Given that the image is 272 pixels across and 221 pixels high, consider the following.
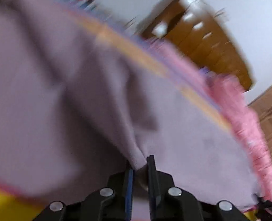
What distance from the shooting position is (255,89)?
231.7 centimetres

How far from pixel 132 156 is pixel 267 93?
337.9 cm

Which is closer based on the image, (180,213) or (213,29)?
(180,213)

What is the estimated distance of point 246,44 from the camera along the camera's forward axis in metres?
1.67

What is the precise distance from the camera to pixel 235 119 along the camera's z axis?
3.540ft

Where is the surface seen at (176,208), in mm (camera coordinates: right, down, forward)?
(18, 44, 63)

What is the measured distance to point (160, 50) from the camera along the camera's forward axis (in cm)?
117.1

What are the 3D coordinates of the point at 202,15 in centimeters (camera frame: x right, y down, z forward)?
(63.3, -93.3, 131.8)

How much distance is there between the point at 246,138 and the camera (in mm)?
998

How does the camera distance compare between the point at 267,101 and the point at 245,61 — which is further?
the point at 267,101

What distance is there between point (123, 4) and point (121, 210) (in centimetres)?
158.3

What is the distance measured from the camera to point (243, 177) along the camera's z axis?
317 mm

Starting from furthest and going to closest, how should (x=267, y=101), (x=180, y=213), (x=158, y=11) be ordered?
1. (x=267, y=101)
2. (x=158, y=11)
3. (x=180, y=213)

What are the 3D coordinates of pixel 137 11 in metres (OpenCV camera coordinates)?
(0.004, -0.930, 1.339)

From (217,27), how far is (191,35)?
35.6 centimetres

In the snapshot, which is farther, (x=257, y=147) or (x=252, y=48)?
(x=252, y=48)

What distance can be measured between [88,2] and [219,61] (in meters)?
1.48

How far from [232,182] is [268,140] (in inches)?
107.78

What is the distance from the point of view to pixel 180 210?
58mm

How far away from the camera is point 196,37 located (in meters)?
1.43

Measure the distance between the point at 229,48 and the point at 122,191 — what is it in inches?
80.53

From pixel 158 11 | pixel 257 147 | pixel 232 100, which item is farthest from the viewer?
pixel 158 11

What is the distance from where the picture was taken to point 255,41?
162.7cm
